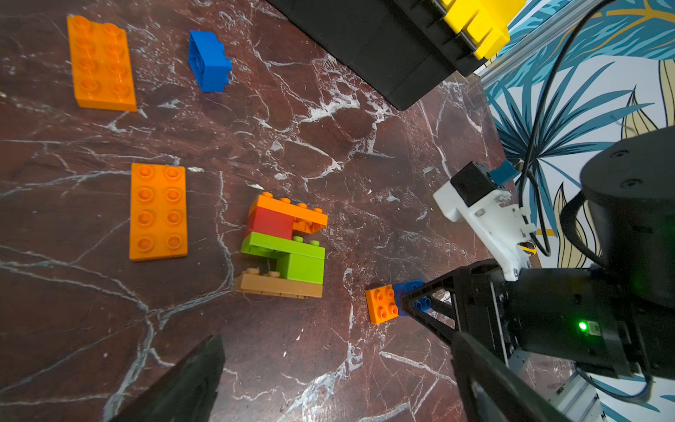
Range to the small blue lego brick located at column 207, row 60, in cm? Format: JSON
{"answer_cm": 19.6}
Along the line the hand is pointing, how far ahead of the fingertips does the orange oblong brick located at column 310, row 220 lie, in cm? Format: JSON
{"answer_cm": 11.8}
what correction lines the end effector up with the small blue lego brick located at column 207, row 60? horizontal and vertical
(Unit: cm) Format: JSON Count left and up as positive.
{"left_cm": 10.7, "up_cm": 10.4}
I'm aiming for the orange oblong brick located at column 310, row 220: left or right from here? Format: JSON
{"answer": "left"}
